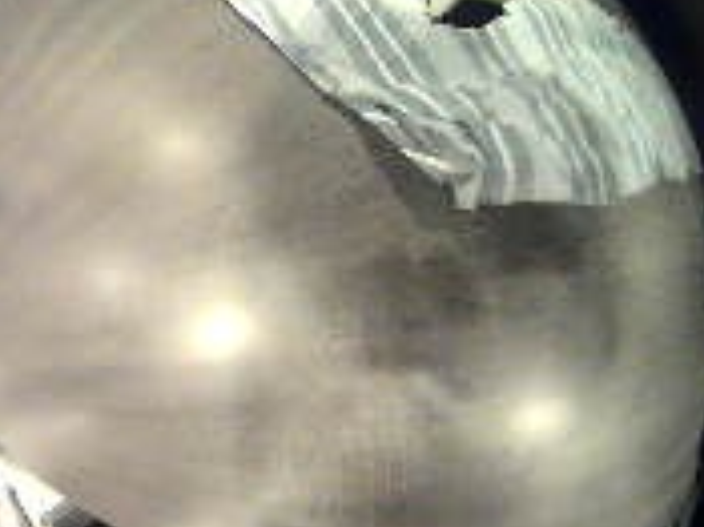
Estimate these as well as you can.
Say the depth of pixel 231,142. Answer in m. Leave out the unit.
0.178

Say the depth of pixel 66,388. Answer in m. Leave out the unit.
0.199

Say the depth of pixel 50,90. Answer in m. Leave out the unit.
0.200

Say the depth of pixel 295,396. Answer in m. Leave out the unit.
0.173

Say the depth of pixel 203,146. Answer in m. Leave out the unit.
0.180

